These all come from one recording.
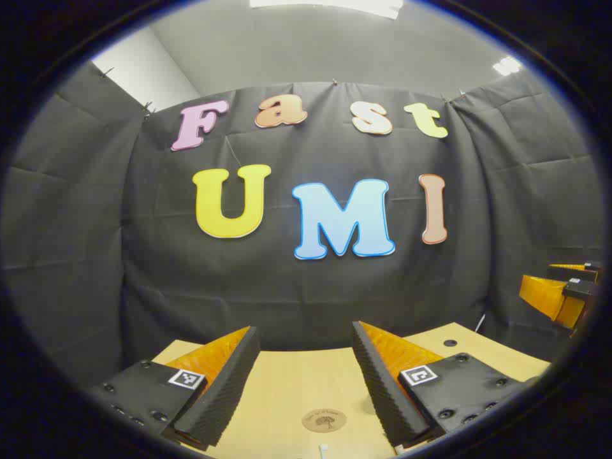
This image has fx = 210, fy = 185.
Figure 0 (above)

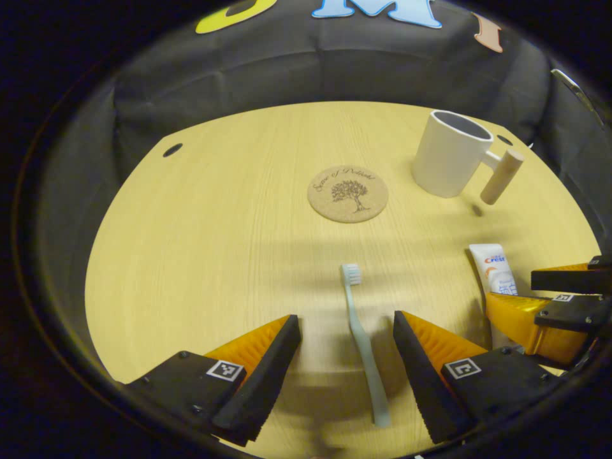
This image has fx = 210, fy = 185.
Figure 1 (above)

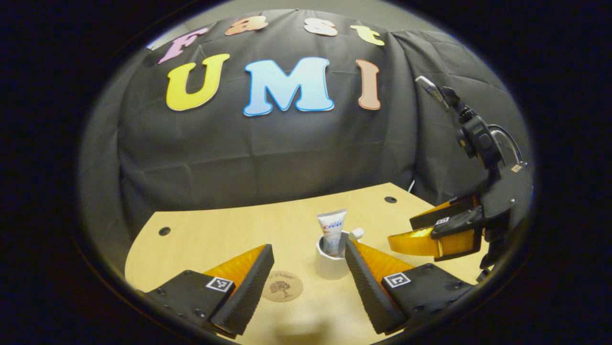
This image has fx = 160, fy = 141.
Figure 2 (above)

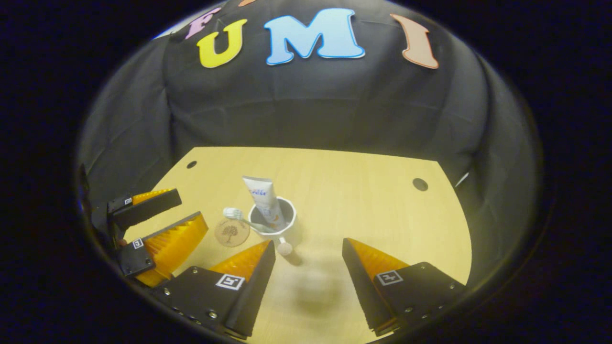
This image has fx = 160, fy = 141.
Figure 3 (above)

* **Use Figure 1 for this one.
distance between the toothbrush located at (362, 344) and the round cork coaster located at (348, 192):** 152 mm
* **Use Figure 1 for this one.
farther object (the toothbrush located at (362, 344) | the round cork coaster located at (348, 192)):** The round cork coaster
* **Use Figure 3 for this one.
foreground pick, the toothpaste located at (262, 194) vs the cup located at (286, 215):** The toothpaste
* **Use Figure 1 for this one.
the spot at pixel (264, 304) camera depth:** 147 mm
